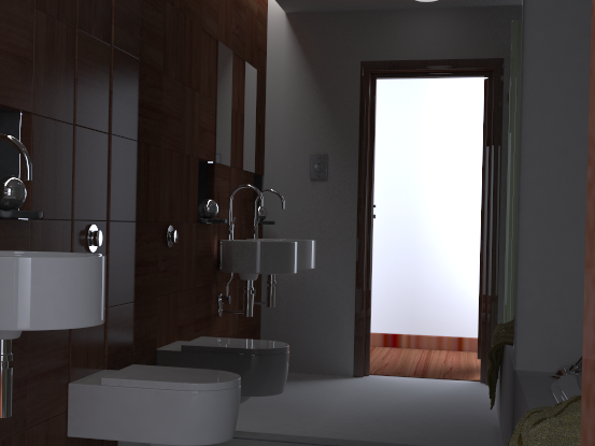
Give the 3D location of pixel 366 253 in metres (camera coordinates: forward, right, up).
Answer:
(3.57, 0.25, -0.11)

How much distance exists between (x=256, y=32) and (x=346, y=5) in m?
0.35

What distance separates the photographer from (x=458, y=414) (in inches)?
138

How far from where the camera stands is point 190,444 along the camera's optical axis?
9.99 ft

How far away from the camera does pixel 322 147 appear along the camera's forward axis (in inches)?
142

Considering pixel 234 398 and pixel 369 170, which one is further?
pixel 369 170

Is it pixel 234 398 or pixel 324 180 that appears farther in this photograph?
pixel 324 180

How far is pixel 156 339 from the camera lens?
3.70 meters

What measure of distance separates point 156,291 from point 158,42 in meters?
0.98

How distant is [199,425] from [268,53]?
56.6 inches

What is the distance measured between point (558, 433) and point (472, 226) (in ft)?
4.40

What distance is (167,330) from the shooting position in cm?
370

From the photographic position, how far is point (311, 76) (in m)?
3.61

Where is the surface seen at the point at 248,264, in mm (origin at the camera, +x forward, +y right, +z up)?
(3646, -190, -161)

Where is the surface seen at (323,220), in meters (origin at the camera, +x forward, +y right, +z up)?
(3.60, 0.09, 0.01)

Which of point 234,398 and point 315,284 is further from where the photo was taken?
point 315,284

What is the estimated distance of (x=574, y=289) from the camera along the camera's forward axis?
3.47 metres

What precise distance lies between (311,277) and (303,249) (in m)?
0.11

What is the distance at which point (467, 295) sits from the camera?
11.5 feet

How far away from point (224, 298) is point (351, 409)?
0.64 metres

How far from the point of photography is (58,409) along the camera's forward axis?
3.04 m
